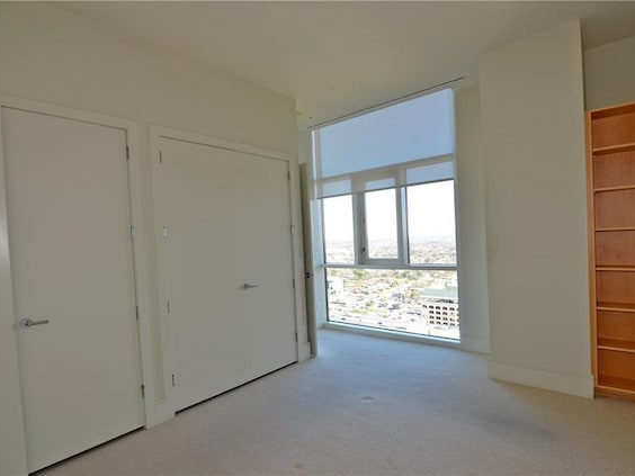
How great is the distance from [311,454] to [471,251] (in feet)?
8.90

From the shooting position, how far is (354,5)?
95.8 inches

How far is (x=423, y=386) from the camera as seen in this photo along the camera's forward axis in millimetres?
3156

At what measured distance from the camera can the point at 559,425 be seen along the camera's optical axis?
7.84 ft

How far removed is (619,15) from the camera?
2.62m

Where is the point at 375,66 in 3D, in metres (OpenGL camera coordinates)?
(0.54, 1.57, -3.35)

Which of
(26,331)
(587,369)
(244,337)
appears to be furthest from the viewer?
(244,337)

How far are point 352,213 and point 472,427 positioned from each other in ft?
10.2

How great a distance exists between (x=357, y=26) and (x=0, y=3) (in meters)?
2.19

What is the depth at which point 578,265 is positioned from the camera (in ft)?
9.10

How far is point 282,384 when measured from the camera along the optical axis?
11.2ft

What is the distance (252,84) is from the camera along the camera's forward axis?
141 inches

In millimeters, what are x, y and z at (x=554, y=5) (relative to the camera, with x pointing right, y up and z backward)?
(1660, 1630, -2487)

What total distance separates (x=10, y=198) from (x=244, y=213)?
5.55 ft

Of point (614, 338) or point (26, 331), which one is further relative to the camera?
point (614, 338)

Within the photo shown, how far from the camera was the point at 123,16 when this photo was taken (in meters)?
2.51

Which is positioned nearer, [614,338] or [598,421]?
[598,421]

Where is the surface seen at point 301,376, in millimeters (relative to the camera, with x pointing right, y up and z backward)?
(-153, -1343, -3562)

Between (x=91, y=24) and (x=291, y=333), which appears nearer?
(x=91, y=24)

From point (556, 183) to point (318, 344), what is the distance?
3121mm

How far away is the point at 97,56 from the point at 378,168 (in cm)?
307

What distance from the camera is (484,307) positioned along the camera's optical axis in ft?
12.8

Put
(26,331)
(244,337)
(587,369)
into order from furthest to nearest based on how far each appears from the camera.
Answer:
(244,337) > (587,369) > (26,331)
